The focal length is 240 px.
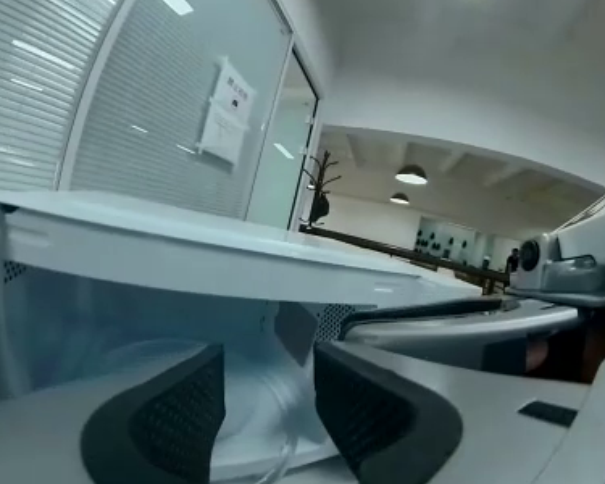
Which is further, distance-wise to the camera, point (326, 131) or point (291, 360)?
point (326, 131)

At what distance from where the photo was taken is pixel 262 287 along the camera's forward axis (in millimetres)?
159

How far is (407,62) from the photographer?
6.895 ft

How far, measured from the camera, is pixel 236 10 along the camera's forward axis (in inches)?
34.88

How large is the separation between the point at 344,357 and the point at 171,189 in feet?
3.331

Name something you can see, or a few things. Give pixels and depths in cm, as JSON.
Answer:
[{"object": "turntable plate", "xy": [255, 438], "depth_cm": 22.7}]

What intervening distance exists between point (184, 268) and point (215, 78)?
1149 millimetres

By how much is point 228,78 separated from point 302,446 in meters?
1.319

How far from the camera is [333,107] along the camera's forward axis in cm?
234.3

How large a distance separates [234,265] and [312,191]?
93.29 inches

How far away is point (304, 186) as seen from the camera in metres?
2.371

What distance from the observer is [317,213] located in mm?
2291

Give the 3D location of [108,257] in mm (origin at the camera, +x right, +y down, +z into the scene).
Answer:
(-106, 10, 111)

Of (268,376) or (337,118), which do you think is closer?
(268,376)

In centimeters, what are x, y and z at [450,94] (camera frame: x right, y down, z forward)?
(148.3, -139.8, 200.1)

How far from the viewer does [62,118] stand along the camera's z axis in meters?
0.427

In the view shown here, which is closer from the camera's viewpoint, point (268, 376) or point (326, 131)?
point (268, 376)

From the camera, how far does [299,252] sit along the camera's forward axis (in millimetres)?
168
